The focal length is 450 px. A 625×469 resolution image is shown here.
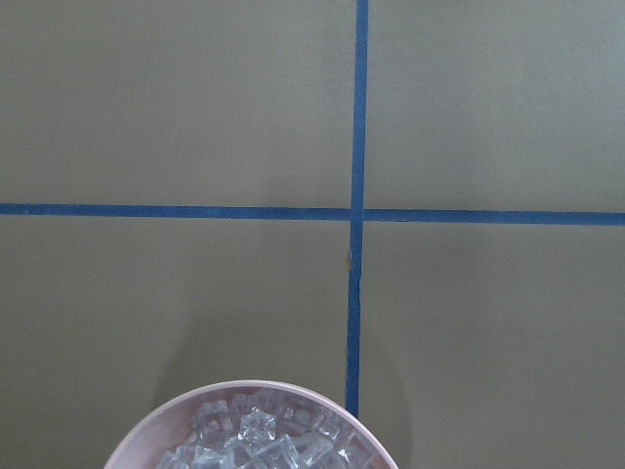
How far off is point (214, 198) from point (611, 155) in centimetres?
32.4

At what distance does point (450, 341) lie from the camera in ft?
1.155

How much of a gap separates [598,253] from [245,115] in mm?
306

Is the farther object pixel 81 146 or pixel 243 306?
pixel 81 146

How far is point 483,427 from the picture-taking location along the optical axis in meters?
0.342

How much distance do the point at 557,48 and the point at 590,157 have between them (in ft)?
0.313

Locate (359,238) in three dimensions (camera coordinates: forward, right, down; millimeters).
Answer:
(368, 38, 5)

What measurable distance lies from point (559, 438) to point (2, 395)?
1.475 feet

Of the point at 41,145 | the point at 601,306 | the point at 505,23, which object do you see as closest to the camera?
the point at 601,306

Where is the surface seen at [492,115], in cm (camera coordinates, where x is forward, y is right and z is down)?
(37.0, 14.7, -9.6)

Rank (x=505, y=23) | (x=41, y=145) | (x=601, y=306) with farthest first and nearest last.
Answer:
(x=41, y=145) > (x=505, y=23) > (x=601, y=306)

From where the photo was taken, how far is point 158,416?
272mm

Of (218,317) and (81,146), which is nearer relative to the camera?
(218,317)

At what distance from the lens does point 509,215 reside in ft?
1.179

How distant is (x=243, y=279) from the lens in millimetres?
373

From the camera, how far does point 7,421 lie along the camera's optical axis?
0.377 metres

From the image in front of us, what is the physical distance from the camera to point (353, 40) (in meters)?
0.389

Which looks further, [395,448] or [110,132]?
[110,132]

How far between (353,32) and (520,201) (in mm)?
200

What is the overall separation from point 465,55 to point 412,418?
0.977 feet

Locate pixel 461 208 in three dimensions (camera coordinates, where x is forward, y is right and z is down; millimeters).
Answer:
(364, 119, -20)

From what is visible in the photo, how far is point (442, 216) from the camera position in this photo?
36.4 cm

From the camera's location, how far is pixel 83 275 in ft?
1.268
